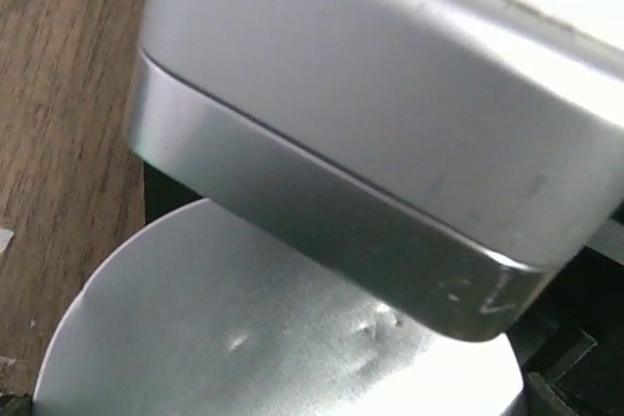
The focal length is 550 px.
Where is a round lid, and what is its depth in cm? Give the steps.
Pixel: (234, 401)
Opposite edges: (39, 377), (521, 377)
Size in the image = 521 - 39 = 482 px
Real size ≈ 7.8 cm
Depth = focal length · real size / size in the image = 550 · 7.8 / 482 = 8.9 cm
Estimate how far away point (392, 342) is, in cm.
9.1
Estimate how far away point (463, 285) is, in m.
0.04
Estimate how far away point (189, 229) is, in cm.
9.7
